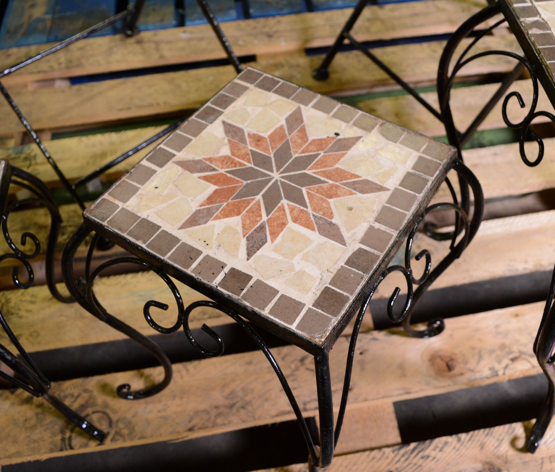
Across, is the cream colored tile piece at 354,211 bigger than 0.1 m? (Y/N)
N.
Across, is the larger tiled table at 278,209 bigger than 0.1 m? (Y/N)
Y.
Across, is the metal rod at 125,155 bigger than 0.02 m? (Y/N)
N.
